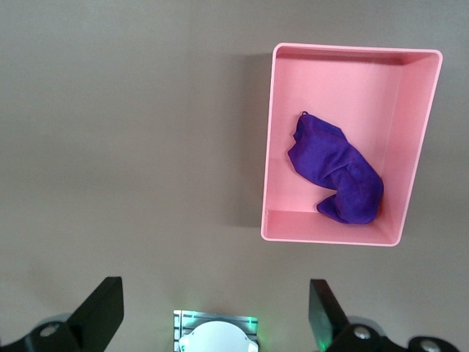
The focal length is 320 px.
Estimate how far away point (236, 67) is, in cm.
55.4
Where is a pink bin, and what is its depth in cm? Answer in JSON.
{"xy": [373, 92], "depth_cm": 55.8}
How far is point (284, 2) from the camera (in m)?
0.52
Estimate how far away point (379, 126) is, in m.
0.58
